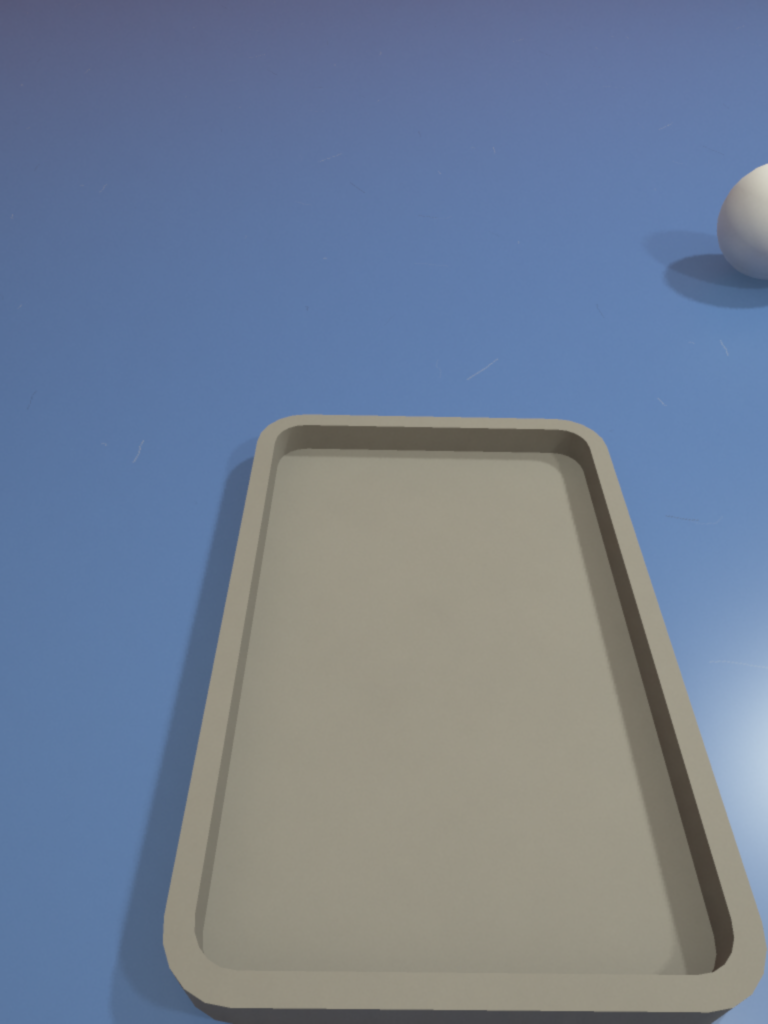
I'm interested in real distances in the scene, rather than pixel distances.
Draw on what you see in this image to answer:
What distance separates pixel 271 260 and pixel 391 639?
0.255m

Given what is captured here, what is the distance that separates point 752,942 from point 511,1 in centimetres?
99.8

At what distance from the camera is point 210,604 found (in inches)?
9.23

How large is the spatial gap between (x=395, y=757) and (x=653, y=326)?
0.257 metres

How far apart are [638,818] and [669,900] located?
0.063 ft

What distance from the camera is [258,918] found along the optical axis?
16.8 centimetres

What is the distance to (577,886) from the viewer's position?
0.174m

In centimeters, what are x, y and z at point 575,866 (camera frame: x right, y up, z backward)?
(4.5, -8.4, -17.7)

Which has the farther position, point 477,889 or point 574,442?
point 574,442

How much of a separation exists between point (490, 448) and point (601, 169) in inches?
12.55

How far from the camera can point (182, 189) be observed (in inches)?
18.33

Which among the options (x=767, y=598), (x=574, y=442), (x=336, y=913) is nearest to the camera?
(x=336, y=913)

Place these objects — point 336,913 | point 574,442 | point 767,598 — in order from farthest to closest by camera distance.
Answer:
point 574,442 > point 767,598 > point 336,913

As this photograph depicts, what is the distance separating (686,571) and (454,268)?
220 millimetres

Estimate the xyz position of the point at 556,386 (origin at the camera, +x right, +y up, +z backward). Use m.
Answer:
(0.074, 0.054, -0.322)

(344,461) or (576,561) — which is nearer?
(576,561)

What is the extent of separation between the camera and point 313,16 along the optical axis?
0.803 m

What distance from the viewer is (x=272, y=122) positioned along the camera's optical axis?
55.8 centimetres

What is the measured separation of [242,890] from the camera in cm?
17.2

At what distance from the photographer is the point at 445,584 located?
0.781 ft

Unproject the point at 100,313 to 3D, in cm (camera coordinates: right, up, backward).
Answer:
(-13.5, 9.5, -35.8)

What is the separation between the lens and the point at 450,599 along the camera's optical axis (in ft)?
0.767

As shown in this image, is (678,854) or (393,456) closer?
(678,854)
